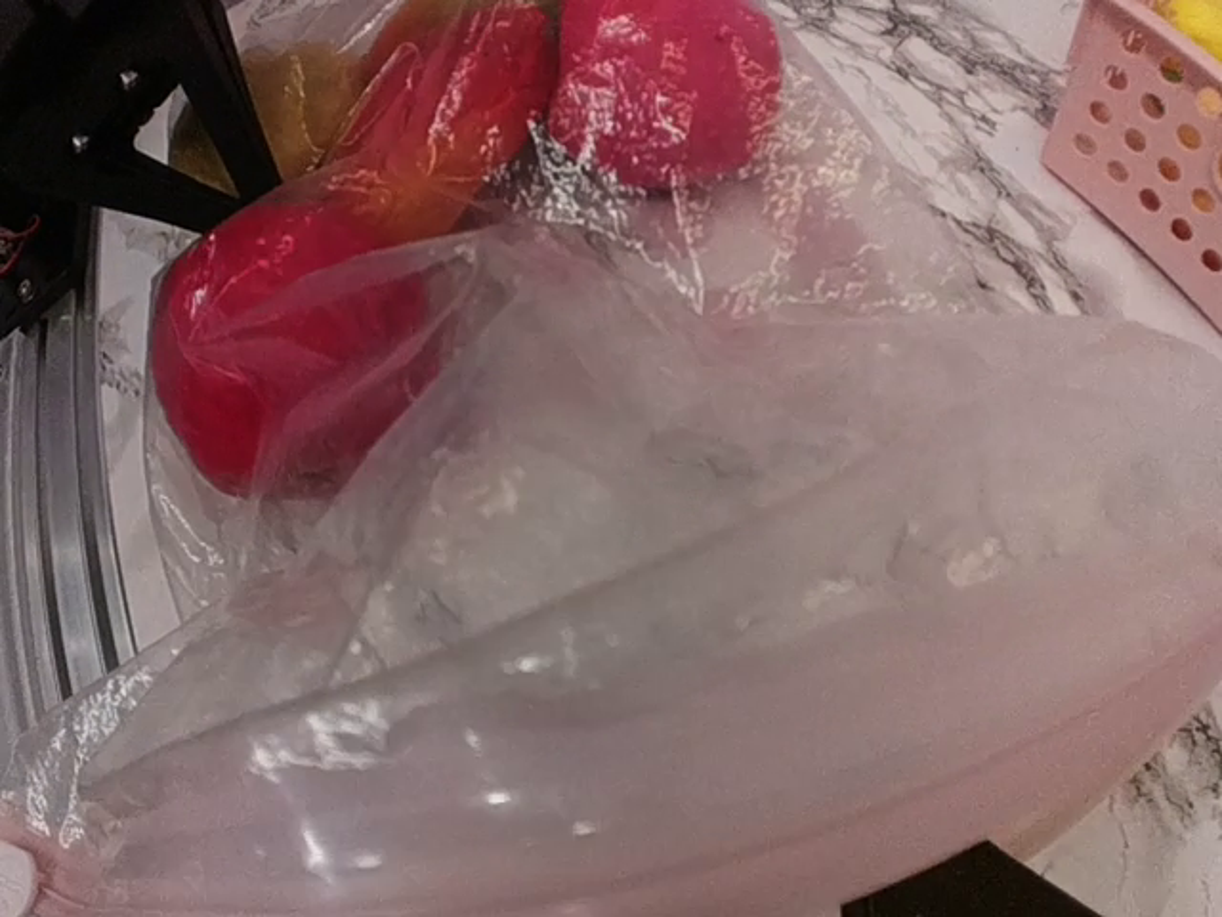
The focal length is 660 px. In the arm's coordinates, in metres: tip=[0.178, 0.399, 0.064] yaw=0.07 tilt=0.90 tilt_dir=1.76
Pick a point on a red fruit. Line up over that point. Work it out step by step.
Red fruit: pixel (669, 96)
Where the gripper would land: (641, 766)
Offset right in the picture ≈ 0.018 m
Offset up in the picture ≈ 0.159 m
Picture right, in the arm's axes = (cos(yaw), sin(yaw)) = (cos(0.07), sin(0.07)) = (0.998, 0.070)
Picture up, in the arm's axes = (-sin(yaw), cos(yaw)) = (-0.070, 0.998)
Move = offset right · picture right + offset up · picture up = 0.018 · (0.998, 0.070) + 0.159 · (-0.070, 0.998) = (0.007, 0.160) m
Goal = tip + move = (0.178, 0.399) + (0.007, 0.160) = (0.185, 0.559) m
Length of the move = √(0.007² + 0.160²) = 0.160 m
Lined up already (within 0.02 m)? 0.160 ≥ 0.02, so no
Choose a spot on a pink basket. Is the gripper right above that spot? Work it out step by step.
Pink basket: pixel (1135, 144)
Where the gripper would land: (641, 766)
Offset right in the picture ≈ 0.171 m
Offset up in the picture ≈ 0.156 m
Picture right, in the arm's axes = (cos(yaw), sin(yaw)) = (cos(0.07), sin(0.07)) = (0.998, 0.070)
Picture up, in the arm's axes = (-sin(yaw), cos(yaw)) = (-0.070, 0.998)
Move = offset right · picture right + offset up · picture up = 0.171 · (0.998, 0.070) + 0.156 · (-0.070, 0.998) = (0.160, 0.168) m
Goal = tip + move = (0.178, 0.399) + (0.160, 0.168) = (0.338, 0.567) m
Length of the move = √(0.160² + 0.168²) = 0.232 m
Lined up (within 0.02 m)? 0.232 ≥ 0.02, so no
